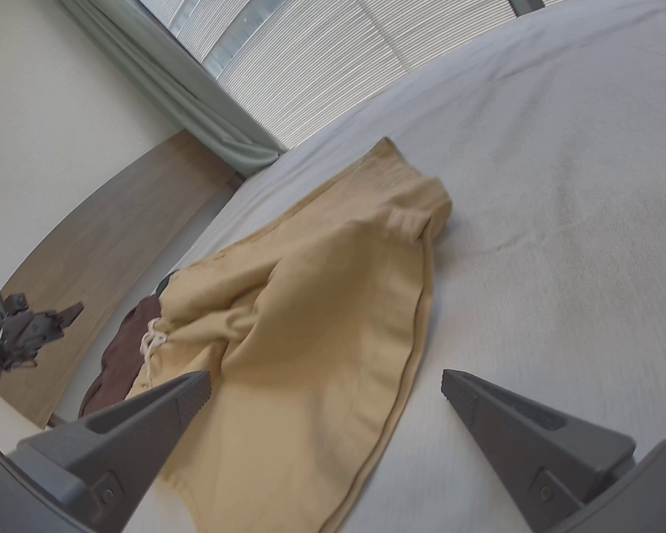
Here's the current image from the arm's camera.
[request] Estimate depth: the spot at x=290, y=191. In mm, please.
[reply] It's about 489 mm away.
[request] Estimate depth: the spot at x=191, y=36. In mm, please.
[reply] It's about 839 mm away.
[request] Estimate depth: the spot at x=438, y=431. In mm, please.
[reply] It's about 85 mm away.
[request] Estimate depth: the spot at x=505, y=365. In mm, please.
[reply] It's about 84 mm away.
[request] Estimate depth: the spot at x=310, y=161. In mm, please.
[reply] It's about 586 mm away.
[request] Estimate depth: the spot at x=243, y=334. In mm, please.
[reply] It's about 184 mm away.
